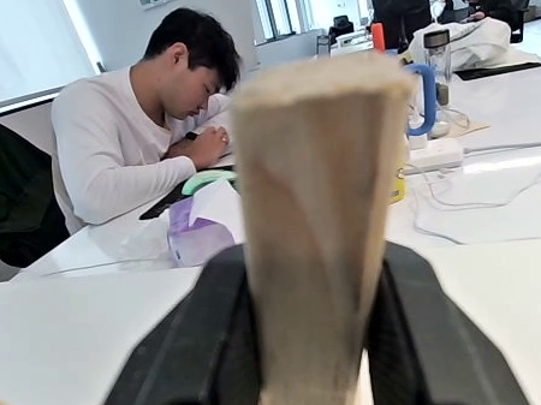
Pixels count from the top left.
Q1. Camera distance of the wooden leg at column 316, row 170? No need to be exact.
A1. 6 centimetres

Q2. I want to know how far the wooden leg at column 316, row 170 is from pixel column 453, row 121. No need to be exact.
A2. 89 centimetres

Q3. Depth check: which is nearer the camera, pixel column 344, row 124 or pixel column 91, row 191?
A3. pixel column 344, row 124

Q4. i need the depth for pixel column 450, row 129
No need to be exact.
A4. 78 centimetres

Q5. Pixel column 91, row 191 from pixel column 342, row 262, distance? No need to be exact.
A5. 82 centimetres

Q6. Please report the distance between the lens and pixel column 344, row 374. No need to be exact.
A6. 7 centimetres

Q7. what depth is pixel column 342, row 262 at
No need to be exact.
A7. 6 centimetres

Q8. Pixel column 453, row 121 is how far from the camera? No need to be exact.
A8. 83 centimetres

